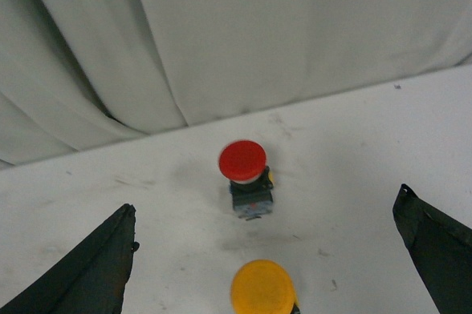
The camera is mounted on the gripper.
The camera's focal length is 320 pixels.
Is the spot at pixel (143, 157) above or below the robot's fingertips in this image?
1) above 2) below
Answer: 1)
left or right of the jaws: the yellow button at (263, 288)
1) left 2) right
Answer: 2)
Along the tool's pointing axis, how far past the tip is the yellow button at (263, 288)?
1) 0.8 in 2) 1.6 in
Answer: 2)
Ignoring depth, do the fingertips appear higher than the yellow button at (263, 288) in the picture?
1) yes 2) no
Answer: 1)
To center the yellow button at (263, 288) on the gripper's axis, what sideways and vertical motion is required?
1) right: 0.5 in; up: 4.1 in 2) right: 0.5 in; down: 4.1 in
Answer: 2)
